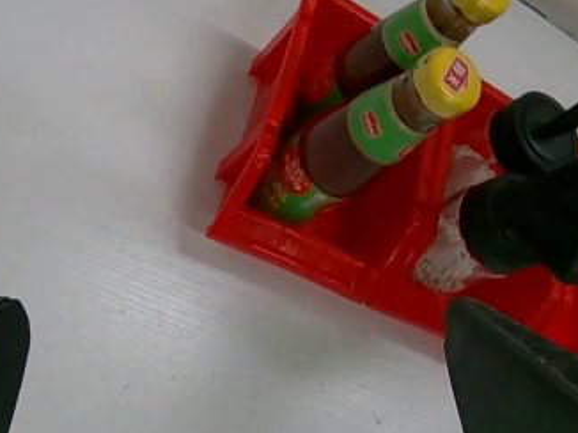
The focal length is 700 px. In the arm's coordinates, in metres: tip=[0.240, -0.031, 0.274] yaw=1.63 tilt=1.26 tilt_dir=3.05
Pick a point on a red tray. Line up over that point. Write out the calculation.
Red tray: at (360, 247)
Going straight down, the gripper lands at: (42, 413)
Error right in the picture ≈ 0.196 m
Error up in the picture ≈ 0.115 m
Picture right, in the arm's axes = (cos(yaw), sin(yaw)) = (cos(1.63), sin(1.63)) = (-0.059, 0.998)
Picture up, in the arm's axes = (-sin(yaw), cos(yaw)) = (-0.998, -0.059)
Move = error right · picture right + error up · picture up = 0.196 · (-0.059, 0.998) + 0.115 · (-0.998, -0.059) = (-0.126, 0.189) m
Target = tip + move = (0.240, -0.031) + (-0.126, 0.189) = (0.114, 0.158) m
Distance to move = √((-0.126)² + 0.189²) = 0.227 m
Already lined up (within 0.02 m)? 0.227 ≥ 0.02, so no
